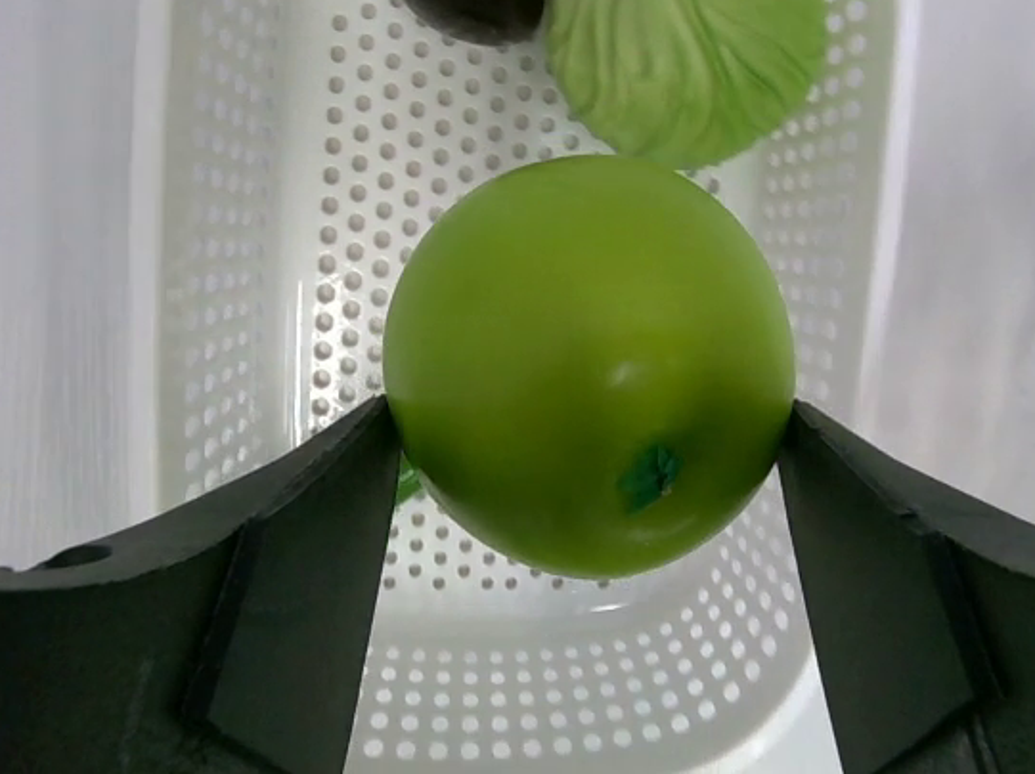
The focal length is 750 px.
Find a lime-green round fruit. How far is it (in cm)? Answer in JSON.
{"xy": [588, 352], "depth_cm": 11.6}
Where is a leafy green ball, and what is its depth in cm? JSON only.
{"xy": [685, 37], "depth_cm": 23.8}
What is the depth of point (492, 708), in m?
0.296
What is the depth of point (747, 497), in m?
0.137
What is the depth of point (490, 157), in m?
0.310
